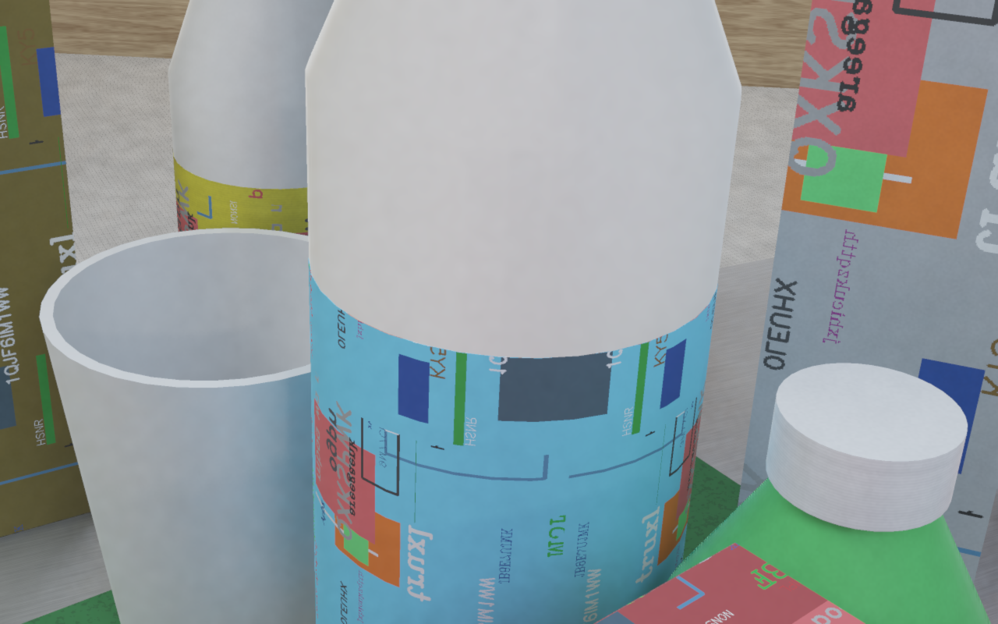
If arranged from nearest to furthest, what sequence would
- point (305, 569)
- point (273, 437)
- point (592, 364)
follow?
point (592, 364)
point (273, 437)
point (305, 569)

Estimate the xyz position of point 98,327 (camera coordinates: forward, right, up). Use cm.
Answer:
(36.1, -10.2, -0.4)

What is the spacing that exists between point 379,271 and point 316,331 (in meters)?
0.030

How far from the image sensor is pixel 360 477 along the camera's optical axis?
0.835ft

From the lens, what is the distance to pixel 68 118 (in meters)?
2.828

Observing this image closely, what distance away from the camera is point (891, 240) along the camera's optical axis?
31.9cm

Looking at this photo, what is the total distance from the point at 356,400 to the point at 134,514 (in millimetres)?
108

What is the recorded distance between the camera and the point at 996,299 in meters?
0.317

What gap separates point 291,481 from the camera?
0.328 metres

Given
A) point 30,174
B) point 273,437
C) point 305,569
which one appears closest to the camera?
point 273,437

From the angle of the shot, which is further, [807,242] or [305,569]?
[305,569]

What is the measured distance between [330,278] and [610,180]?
0.180ft

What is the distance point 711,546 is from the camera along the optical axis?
0.804 feet

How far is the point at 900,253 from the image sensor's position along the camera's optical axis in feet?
1.049

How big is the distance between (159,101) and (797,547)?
2852mm

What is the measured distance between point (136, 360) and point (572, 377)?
0.178m

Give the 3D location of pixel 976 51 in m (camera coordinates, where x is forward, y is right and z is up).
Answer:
(0.296, 0.100, 0.054)

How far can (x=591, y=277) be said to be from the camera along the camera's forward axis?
22.6cm

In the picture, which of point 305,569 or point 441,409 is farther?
point 305,569

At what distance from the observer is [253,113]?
1.210 ft

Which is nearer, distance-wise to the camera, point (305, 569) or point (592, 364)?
point (592, 364)

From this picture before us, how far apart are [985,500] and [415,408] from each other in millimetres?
166

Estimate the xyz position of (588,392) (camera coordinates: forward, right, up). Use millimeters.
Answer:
(237, 15, -13)
